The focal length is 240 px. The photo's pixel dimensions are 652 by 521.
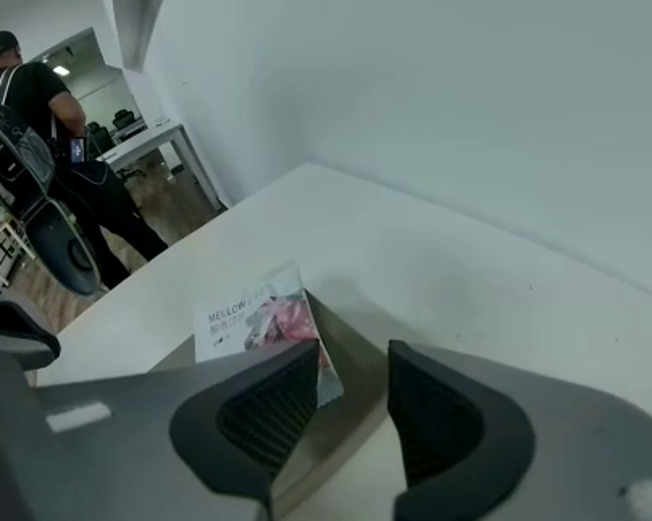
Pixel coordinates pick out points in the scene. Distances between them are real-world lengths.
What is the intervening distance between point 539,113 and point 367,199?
0.233 meters

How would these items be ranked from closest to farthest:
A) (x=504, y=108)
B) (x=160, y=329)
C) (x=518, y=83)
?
(x=518, y=83), (x=504, y=108), (x=160, y=329)

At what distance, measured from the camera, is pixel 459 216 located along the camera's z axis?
0.267 metres

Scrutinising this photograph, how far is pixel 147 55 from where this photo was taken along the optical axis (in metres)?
1.192

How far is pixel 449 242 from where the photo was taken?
247mm

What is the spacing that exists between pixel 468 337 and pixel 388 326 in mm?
69

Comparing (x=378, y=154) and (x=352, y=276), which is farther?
(x=378, y=154)

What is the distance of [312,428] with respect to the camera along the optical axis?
0.112 meters

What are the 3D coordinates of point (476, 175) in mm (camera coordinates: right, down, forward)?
(166, -91, 227)

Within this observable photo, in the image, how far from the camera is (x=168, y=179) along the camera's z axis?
2.947 m

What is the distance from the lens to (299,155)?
0.498 meters

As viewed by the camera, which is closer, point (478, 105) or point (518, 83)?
point (518, 83)

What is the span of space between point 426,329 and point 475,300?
0.053 m

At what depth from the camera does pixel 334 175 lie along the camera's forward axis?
39.9 cm

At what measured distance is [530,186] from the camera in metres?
0.186

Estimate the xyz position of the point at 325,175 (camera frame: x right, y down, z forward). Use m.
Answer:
(-0.003, -0.148, 0.405)

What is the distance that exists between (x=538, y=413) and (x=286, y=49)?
0.479 metres
